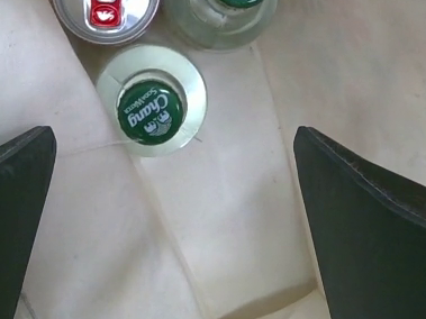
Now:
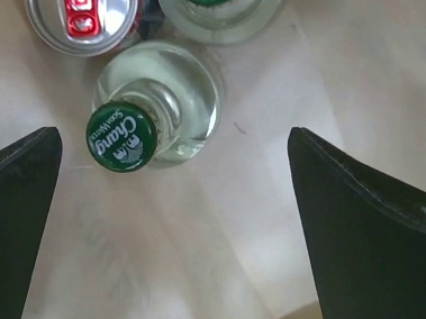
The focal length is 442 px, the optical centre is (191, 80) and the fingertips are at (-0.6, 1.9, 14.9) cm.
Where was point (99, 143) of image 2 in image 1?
[132, 116]
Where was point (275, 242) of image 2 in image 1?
[219, 245]
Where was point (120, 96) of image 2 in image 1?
[148, 78]
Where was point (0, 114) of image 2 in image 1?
[60, 78]
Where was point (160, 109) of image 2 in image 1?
[182, 93]
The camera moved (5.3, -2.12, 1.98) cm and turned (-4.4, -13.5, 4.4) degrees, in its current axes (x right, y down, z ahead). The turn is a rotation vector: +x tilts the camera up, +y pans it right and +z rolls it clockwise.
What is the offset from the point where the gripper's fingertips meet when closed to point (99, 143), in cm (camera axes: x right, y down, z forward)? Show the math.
In image 1: (132, 116)
Lens distortion: small
With the camera's turn undone = (132, 116) rotated by (4.4, 13.5, -4.4) degrees = (238, 82)
Parallax in x = 238 - 99 = 139 px
Pixels from centre = 238 - 191 = 47 px
Depth = (focal length * move right - pixels from centre * move ahead) / parallax = (442 * 5.3 - 47 * 1.98) / 139 = (2342.6 - 93.06) / 139 = 2249.54 / 139 = 16.2 cm
Right of the camera = (x - centre x) * depth / focal length = (99 - 191) * 16.2 / 442 = -3.4 cm
Down from the camera = (y - centre y) * depth / focal length = (143 - 80) * 16.2 / 442 = 2.3 cm
Offset = (right, down, depth) - fingertips = (-3.4, 2.3, 16.2) - (-0.6, 1.9, 14.9) = (-2.8, 0.4, 1.3) cm
Between the fingers? maybe
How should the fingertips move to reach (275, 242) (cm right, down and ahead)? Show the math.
In image 1: (219, 245)
Lens distortion: small
With the camera's turn undone = (219, 245) rotated by (4.4, 13.5, -4.4) degrees = (337, 207)
Parallax in x = 337 - 275 = 62 px
Pixels from centre = 337 - 191 = 146 px
Depth = (focal length * move right - pixels from centre * move ahead) / parallax = (442 * 5.3 - 146 * 1.98) / 62 = (2342.6 - 289.08) / 62 = 2053.52 / 62 = 33.1 cm
Right of the camera = (x - centre x) * depth / focal length = (275 - 191) * 33.1 / 442 = 6.3 cm
Down from the camera = (y - centre y) * depth / focal length = (242 - 80) * 33.1 / 442 = 12.1 cm
Offset = (right, down, depth) - fingertips = (6.3, 12.1, 33.1) - (-0.6, 1.9, 14.9) = (6.9, 10.2, 18.2) cm
Between the fingers? no
